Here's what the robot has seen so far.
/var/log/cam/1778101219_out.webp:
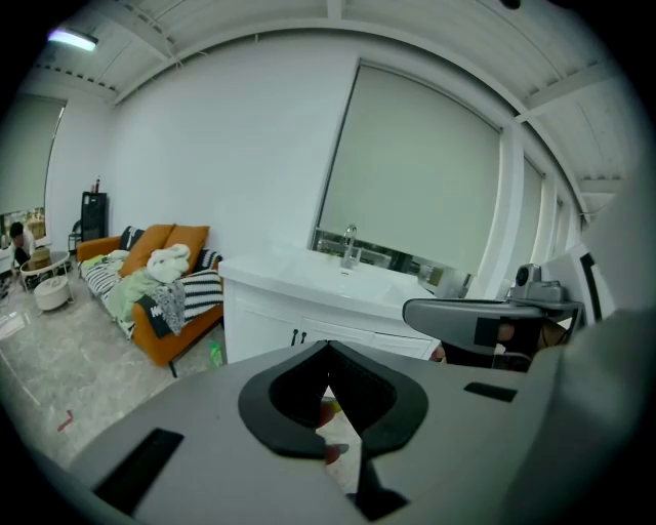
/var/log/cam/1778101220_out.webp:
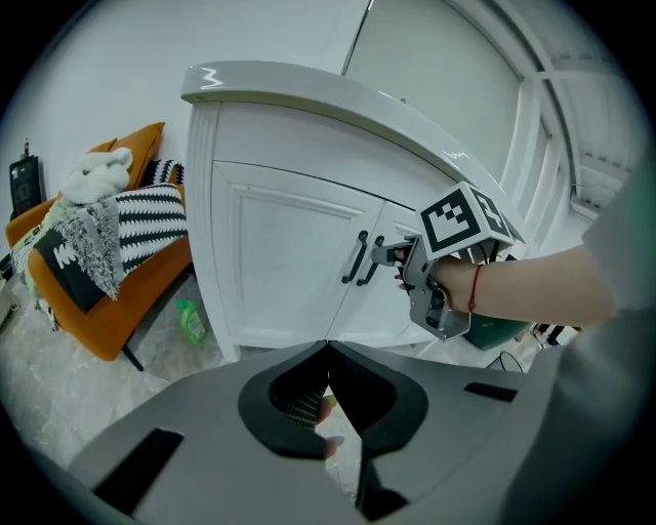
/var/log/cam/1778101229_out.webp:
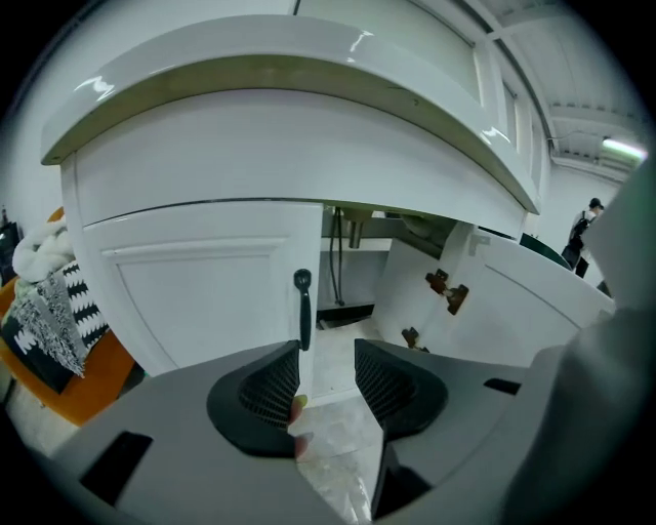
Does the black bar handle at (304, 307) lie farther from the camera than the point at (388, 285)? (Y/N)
N
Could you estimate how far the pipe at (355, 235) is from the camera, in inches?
approximately 17.1 in
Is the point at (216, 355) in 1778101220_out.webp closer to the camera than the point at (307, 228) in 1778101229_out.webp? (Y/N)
N
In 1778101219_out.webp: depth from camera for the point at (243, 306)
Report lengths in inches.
approximately 22.5 in
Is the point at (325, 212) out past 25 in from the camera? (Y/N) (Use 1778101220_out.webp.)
N
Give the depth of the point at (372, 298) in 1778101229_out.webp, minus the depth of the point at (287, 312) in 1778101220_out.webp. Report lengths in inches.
15.7 in
